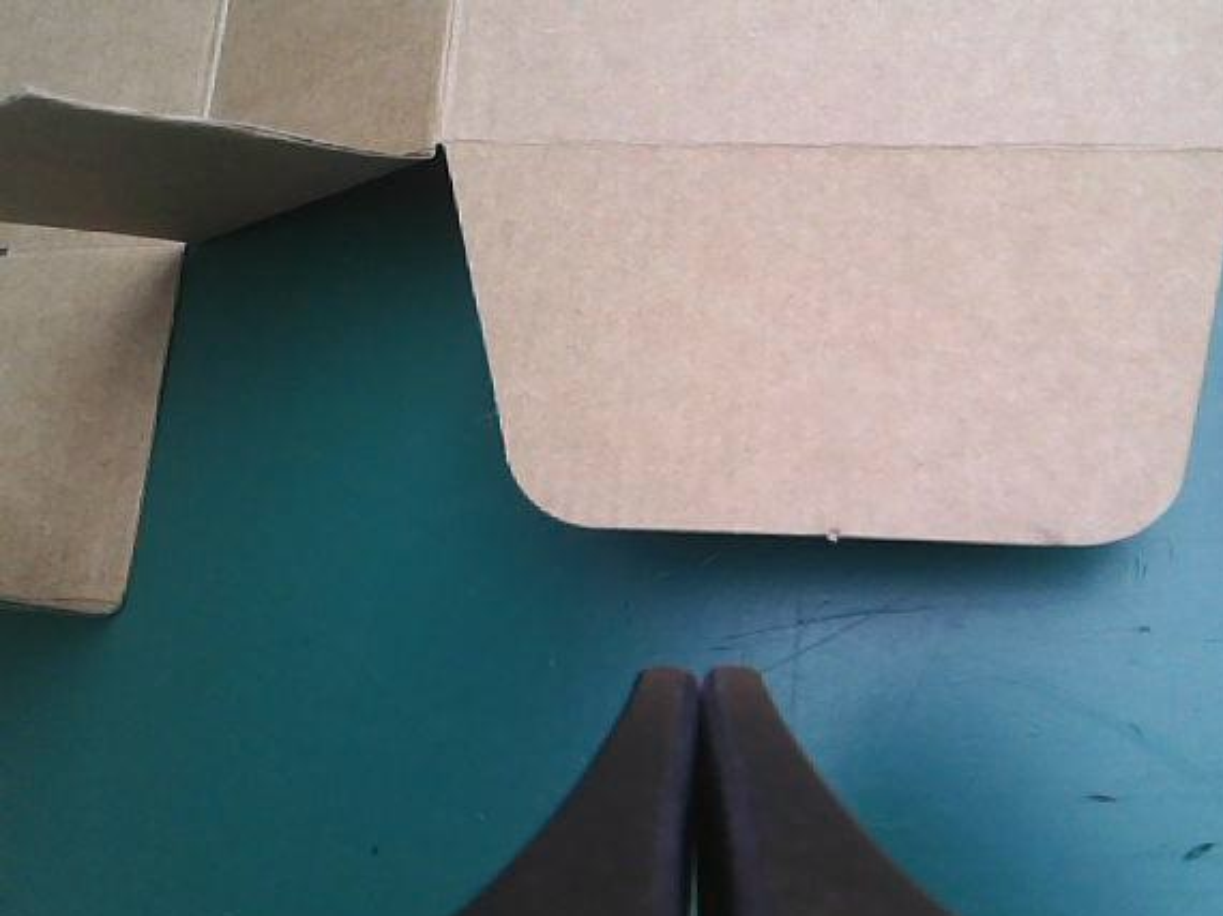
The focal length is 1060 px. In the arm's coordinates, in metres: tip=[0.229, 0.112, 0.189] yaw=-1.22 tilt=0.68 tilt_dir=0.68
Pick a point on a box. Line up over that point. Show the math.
Box: at (76, 419)
Where the gripper would land: (816, 754)
Offset right in the picture ~ -0.197 m
Offset up in the picture ~ 0.085 m
Picture right, in the arm's axes = (cos(yaw), sin(yaw)) = (cos(-1.22), sin(-1.22)) = (0.344, -0.939)
Picture up, in the arm's axes = (-sin(yaw), cos(yaw)) = (0.939, 0.344)
Move = offset right * picture right + offset up * picture up = -0.197 * (0.344, -0.939) + 0.085 * (0.939, 0.344) = (0.012, 0.214) m
Goal = tip + move = (0.229, 0.112) + (0.012, 0.214) = (0.241, 0.326) m
Distance to move = sqrt(0.012**2 + 0.214**2) = 0.214 m
Lined up before the move (within 0.02 m)? 0.214 >= 0.02, so no
